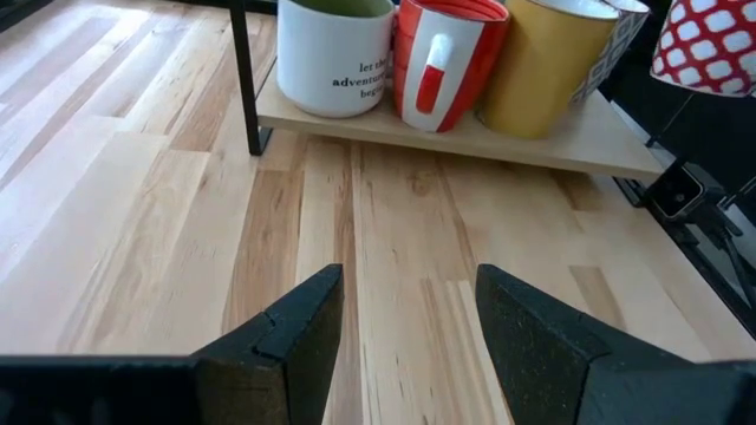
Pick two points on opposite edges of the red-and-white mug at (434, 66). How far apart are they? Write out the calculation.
True size: about 8.0 cm
Opposite edges: (395, 66), (491, 66)
Size in the image = 491 - 395 = 96 px
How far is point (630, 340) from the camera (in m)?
0.065
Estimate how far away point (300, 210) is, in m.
0.323
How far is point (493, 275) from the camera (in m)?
0.096
